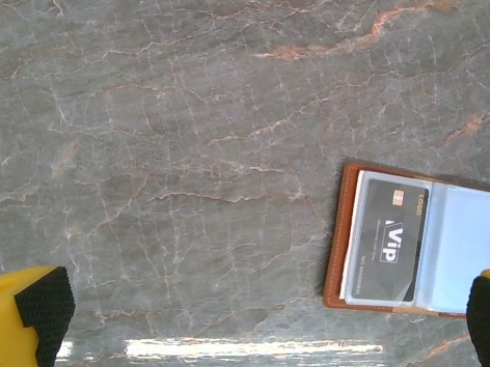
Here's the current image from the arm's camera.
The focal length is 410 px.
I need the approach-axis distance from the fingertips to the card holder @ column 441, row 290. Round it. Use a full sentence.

The remaining forward travel before the fingers are even with the card holder @ column 441, row 290 is 16 cm.

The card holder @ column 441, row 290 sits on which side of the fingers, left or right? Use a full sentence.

Aligning the TCP with the card holder @ column 441, row 290 requires a shift to the right.

